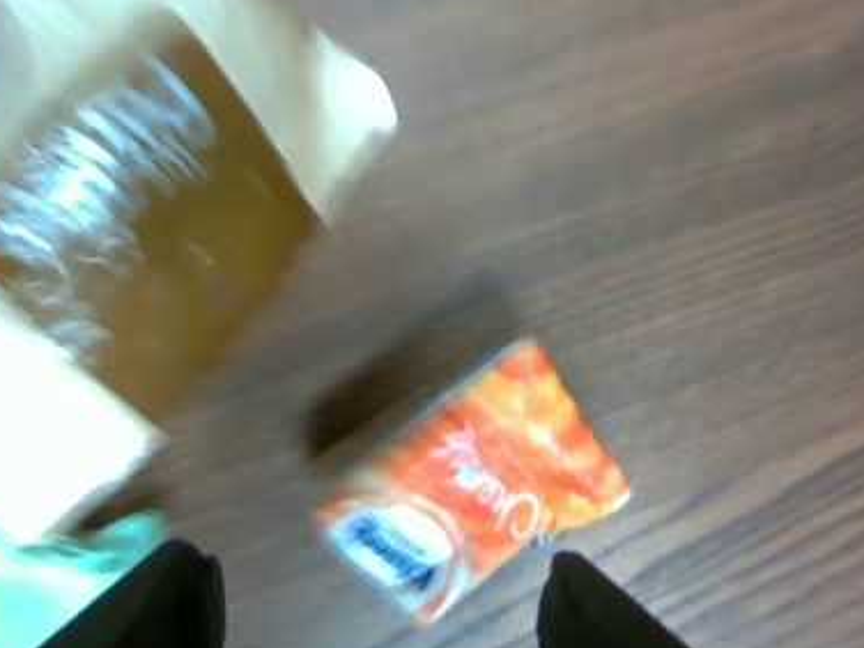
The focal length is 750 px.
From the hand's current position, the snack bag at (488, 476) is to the right.
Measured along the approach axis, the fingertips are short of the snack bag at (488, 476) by 8.5 cm.
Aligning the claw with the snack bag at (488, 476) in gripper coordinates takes 3.0 cm to the right and 4.8 cm down.
